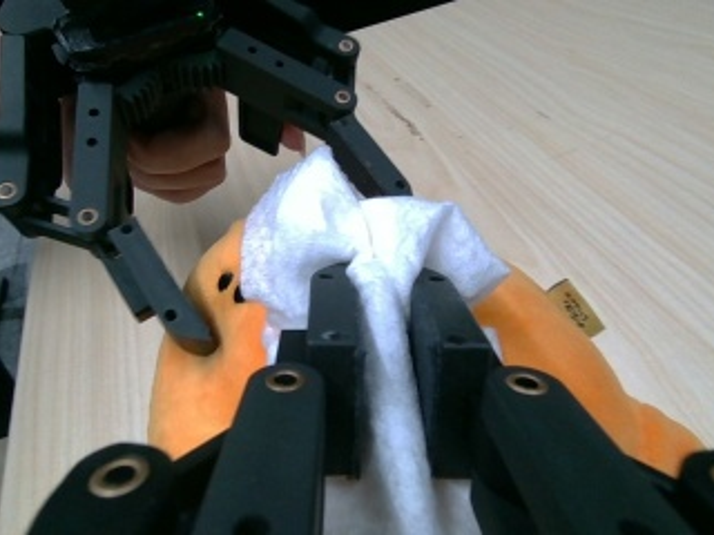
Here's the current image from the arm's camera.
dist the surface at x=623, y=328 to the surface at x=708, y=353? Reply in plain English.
0.030 meters or so.
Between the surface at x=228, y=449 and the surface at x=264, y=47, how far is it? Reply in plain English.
approx 0.137 meters
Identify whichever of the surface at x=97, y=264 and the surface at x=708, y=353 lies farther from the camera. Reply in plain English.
The surface at x=97, y=264 is further away.
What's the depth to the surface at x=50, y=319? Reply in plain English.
Estimated at 0.252 meters.
